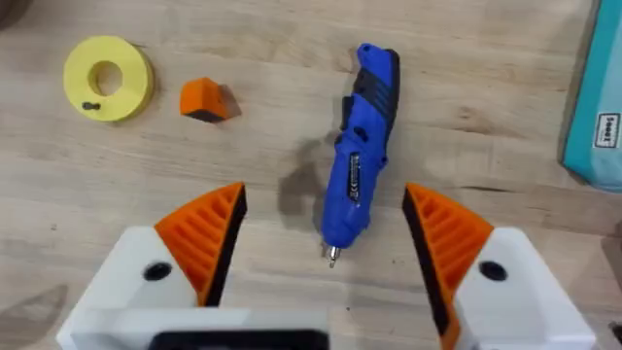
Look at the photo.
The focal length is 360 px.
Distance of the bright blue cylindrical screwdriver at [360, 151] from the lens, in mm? About 346 millimeters
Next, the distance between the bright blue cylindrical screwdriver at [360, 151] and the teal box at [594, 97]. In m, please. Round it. About 0.24 meters
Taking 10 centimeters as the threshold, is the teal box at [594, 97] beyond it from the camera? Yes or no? Yes
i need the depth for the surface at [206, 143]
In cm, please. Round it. About 39 centimeters
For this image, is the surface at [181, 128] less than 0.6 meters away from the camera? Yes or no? Yes
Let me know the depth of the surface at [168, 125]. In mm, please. About 388 millimeters
